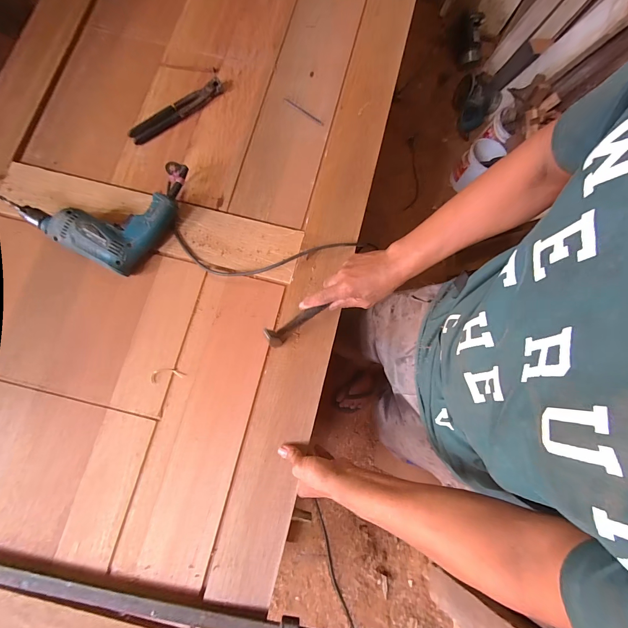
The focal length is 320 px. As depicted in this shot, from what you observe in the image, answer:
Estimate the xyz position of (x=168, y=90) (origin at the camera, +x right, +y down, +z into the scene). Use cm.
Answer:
(-31.7, -48.7, 70.0)

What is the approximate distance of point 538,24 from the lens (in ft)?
5.16

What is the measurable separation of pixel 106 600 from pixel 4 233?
680 millimetres

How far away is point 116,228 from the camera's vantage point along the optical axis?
582mm

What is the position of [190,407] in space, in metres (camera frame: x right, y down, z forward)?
(-0.219, 0.167, 0.569)

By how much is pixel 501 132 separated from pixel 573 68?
0.32 metres

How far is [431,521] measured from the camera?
1.204ft

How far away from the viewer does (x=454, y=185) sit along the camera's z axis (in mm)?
1590

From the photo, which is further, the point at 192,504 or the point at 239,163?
the point at 239,163

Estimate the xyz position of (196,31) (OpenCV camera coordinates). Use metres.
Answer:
(-0.259, -0.625, 0.710)

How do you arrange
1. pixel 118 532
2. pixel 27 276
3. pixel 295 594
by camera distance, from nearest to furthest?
pixel 118 532 < pixel 27 276 < pixel 295 594

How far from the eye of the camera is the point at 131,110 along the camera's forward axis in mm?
742

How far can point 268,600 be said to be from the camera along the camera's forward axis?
1.658 feet

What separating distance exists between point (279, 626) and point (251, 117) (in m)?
0.93

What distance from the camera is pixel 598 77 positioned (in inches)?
54.09

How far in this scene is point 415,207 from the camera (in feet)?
5.42

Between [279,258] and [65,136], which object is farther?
[65,136]

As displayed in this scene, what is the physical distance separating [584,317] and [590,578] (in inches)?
7.66

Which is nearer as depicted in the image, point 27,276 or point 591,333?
point 591,333

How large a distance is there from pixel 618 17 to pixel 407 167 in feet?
2.83

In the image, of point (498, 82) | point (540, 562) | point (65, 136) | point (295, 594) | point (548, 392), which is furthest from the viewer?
point (498, 82)

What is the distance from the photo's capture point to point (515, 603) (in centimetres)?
29.7

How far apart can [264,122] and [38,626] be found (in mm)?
967
